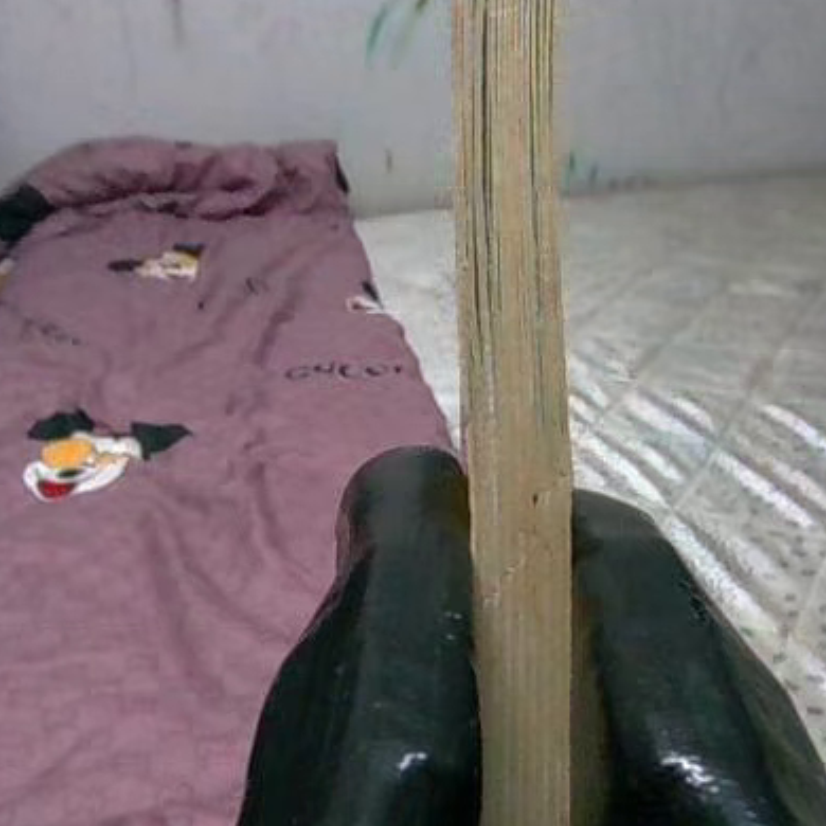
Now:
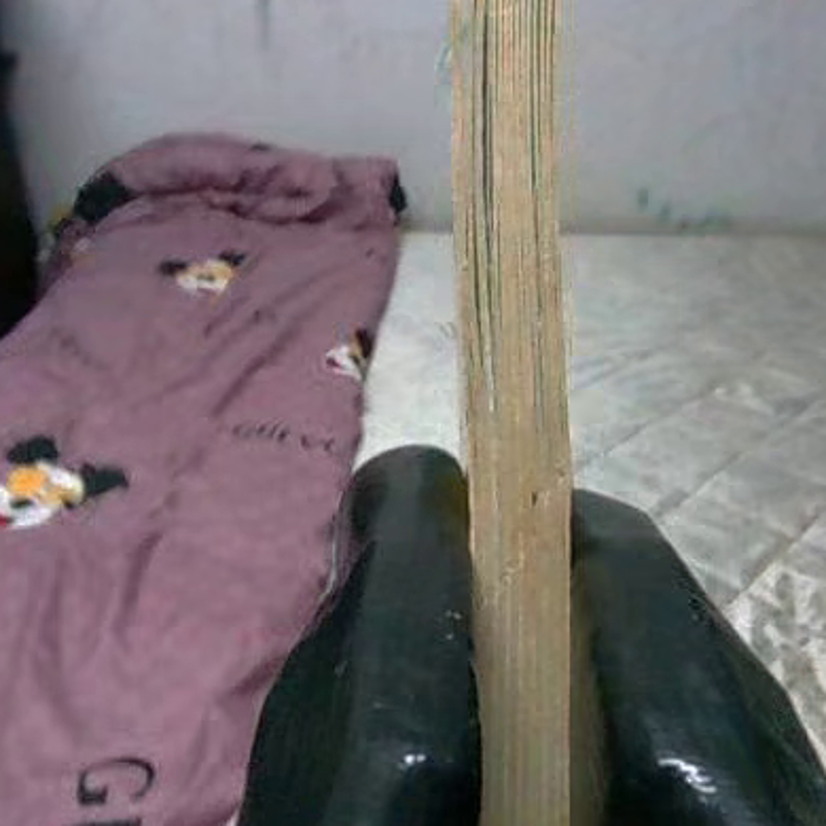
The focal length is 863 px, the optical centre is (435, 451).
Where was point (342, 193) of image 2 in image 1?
[286, 179]
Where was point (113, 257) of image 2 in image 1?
[53, 265]
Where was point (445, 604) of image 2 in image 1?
on the gripper
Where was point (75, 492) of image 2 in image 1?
[130, 453]
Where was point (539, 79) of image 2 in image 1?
moved
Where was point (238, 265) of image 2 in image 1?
[199, 254]
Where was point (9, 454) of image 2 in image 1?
[31, 433]
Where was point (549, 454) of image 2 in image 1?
moved
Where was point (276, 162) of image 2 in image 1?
[210, 155]
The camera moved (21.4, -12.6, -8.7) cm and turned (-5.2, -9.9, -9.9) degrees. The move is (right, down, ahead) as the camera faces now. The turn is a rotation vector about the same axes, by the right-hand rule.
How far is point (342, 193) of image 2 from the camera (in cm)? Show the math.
Match in image 1: (286, 179)
Lens distortion: small
Corrected for the turn = (286, 179) rotated by (5.2, 9.9, 9.9) degrees = (490, 84)
Shift in x = 490 - 342 = 148 px
Pixels from centre = 490 - 435 = 55 px
Depth = (focal length × move right - pixels from centre × move ahead) / shift = (863 × 21.4 - 55 × (-8.7)) / 148 = (18468.2 - (-478.5)) / 148 = 18946.7 / 148 = 128.0 cm
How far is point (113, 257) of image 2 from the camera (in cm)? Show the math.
Match in image 1: (53, 265)
Lens distortion: small
Corrected for the turn = (53, 265) rotated by (5.2, 9.9, 9.9) degrees = (254, 145)
Shift in x = 254 - 113 = 141 px
Pixels from centre = 254 - 435 = -181 px
Depth = (focal length × move right - pixels from centre × move ahead) / shift = (863 × 21.4 - (-181) × (-8.7)) / 141 = (18468.2 - 1574.7) / 141 = 16893.5 / 141 = 119.8 cm
